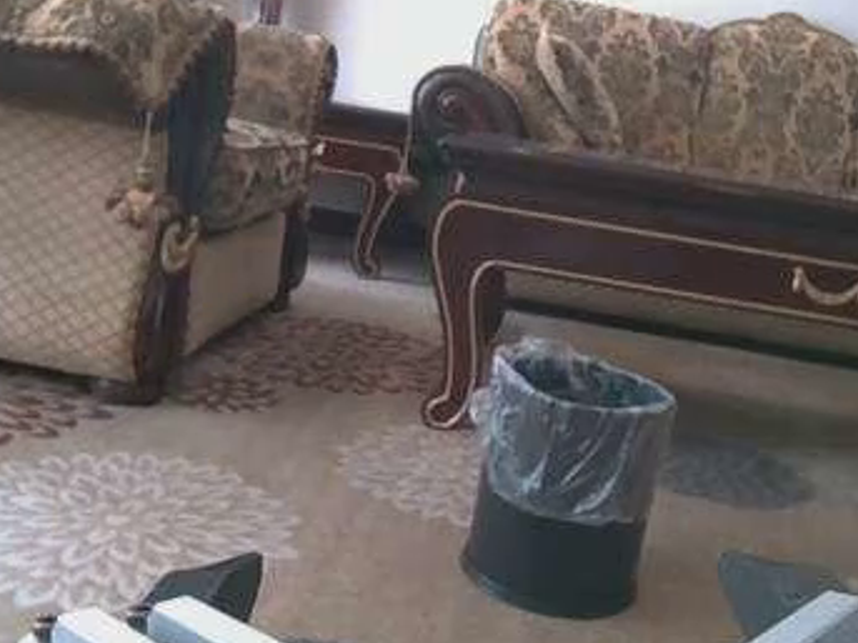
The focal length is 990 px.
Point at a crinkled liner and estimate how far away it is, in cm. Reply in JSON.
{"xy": [574, 426], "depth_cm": 111.2}
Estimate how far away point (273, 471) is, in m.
1.468
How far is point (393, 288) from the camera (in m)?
2.937
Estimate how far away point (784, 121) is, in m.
3.270
